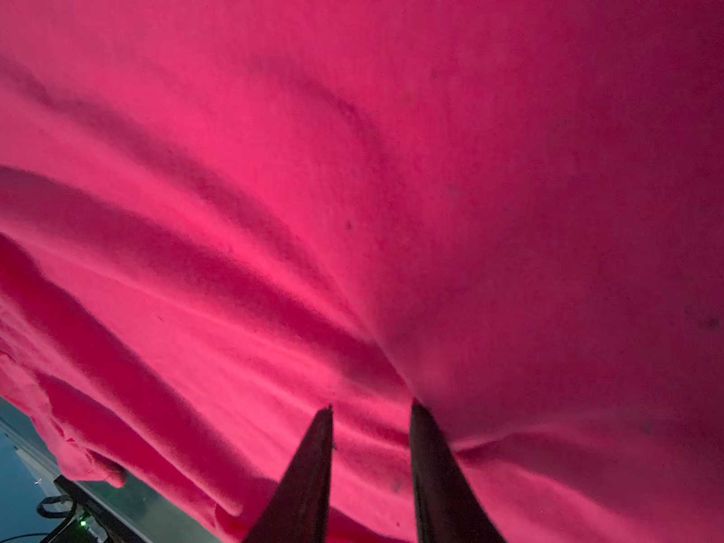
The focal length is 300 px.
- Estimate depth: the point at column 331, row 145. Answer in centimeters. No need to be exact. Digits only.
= 6
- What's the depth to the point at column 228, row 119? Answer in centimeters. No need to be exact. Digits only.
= 7
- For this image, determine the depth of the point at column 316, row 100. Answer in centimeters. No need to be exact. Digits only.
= 6
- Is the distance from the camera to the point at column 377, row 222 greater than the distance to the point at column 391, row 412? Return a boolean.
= false
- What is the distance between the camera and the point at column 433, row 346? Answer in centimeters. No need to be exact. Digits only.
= 8
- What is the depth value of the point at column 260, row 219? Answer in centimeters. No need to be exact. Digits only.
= 8
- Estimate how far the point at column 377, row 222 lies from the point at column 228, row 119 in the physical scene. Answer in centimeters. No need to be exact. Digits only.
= 4
